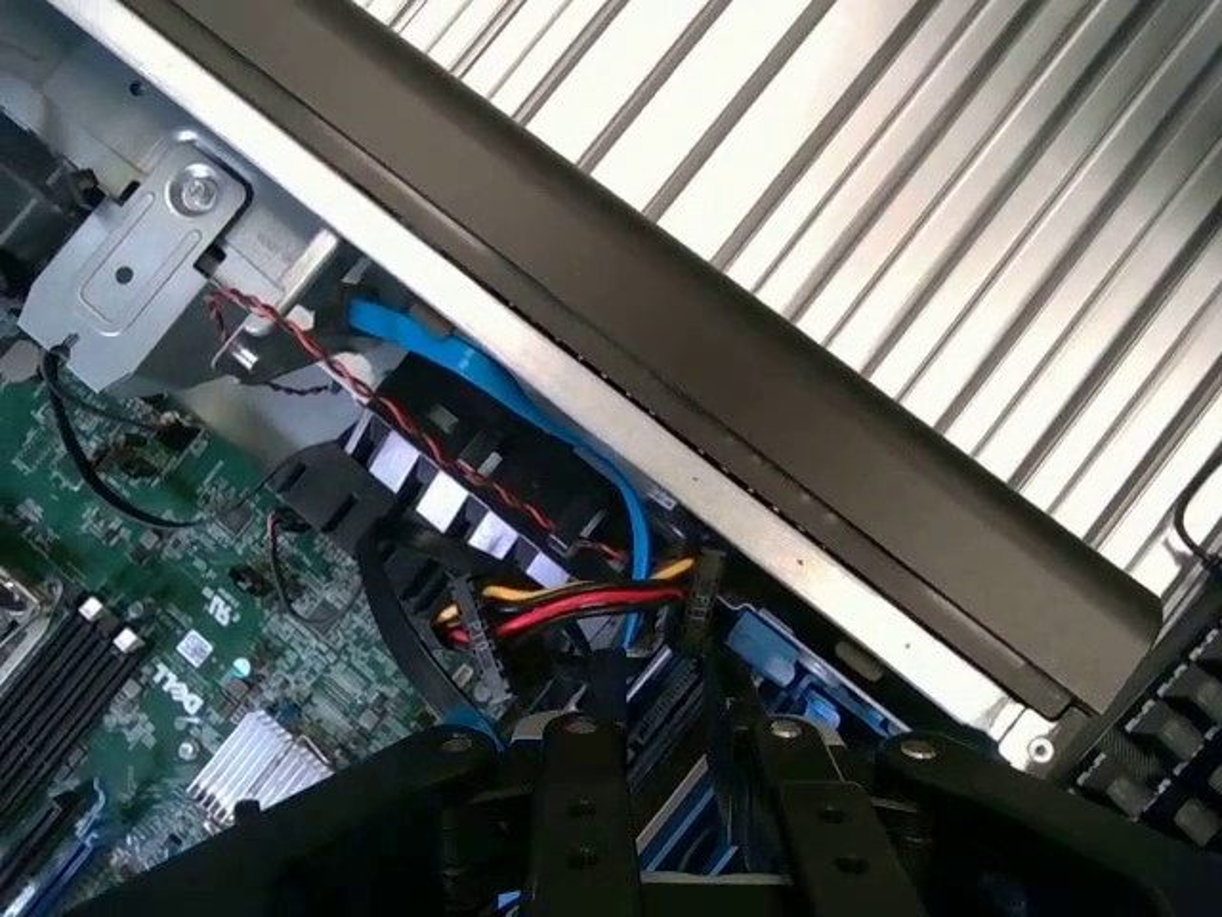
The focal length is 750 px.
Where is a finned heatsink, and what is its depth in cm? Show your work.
Pixel: (258, 767)
Endpoints: (213, 819), (297, 735)
Apparent span = sqrt((297 - 213)^2 + (819 - 735)^2) = 119 px
Real span ≈ 4.8 cm
Depth = focal length * real span / apparent span = 750 * 4.8 / 119 = 30.3 cm
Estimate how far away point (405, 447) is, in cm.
24.3
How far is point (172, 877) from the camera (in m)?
0.07
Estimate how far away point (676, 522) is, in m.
0.19
